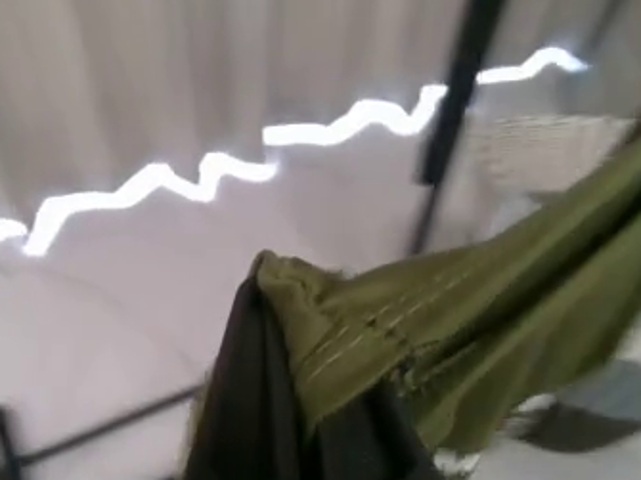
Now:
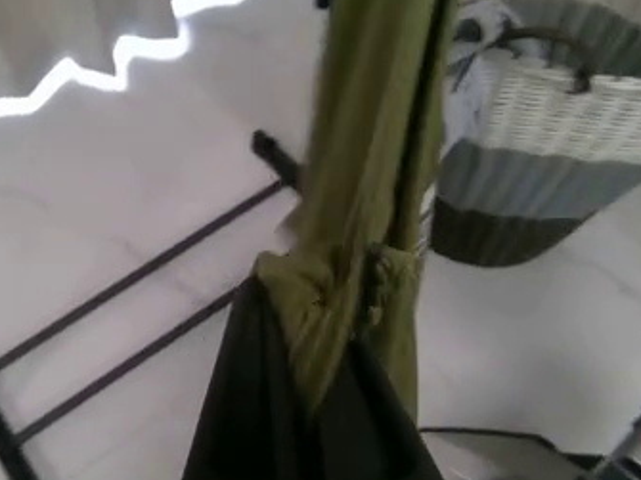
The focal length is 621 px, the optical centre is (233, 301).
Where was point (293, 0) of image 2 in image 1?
[385, 156]
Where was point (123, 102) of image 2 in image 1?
[206, 215]
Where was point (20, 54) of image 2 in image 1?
[123, 155]
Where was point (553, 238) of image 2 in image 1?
[616, 436]
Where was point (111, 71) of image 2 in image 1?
[197, 182]
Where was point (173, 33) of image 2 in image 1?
[261, 159]
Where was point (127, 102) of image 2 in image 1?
[210, 215]
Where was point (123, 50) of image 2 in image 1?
[212, 166]
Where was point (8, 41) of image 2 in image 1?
[116, 148]
